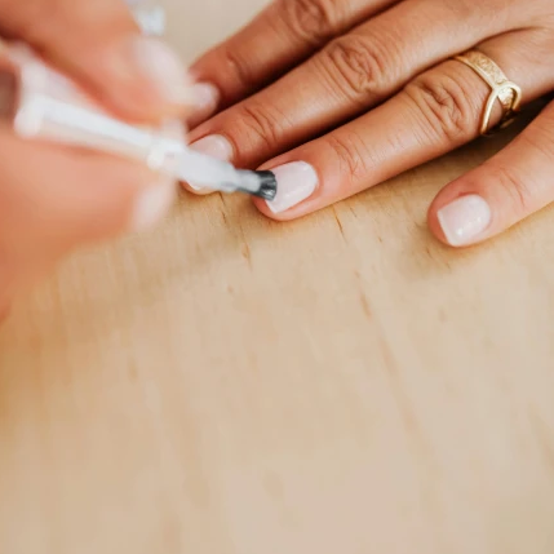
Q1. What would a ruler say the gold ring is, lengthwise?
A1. about 19 mm

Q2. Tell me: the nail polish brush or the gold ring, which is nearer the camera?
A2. the nail polish brush

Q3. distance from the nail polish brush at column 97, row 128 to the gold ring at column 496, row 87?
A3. about 114 mm

